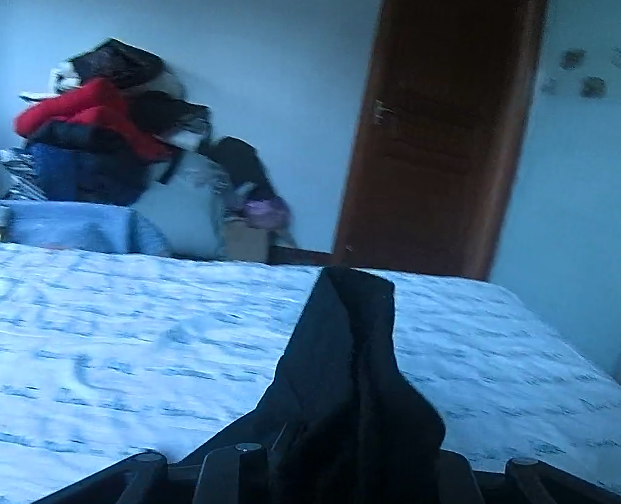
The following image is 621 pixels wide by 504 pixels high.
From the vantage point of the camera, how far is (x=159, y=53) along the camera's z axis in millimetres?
2277

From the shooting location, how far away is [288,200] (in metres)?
2.575

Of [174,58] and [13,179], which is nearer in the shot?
[13,179]

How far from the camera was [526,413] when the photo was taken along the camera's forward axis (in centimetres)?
43.8

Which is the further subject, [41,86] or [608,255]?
[41,86]

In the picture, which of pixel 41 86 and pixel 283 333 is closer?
pixel 283 333

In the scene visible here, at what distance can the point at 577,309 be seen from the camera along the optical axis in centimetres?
107.0

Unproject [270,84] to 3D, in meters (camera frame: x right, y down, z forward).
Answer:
(-0.226, -0.926, 2.405)

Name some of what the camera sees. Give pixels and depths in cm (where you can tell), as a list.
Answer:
- bed (41, 353): 42.8 cm
- pants (350, 395)

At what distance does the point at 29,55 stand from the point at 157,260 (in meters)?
2.313

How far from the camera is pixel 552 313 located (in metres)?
1.185

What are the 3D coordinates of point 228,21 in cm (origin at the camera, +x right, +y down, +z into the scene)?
(-46.3, -127.8, 228.1)

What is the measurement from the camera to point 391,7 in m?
2.319

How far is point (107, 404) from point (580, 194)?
1.242m

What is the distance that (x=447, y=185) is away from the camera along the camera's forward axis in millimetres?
2617

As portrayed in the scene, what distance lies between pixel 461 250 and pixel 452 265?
0.108 meters

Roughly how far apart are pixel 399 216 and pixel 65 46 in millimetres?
2205

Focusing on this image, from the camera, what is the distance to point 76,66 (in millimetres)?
1834
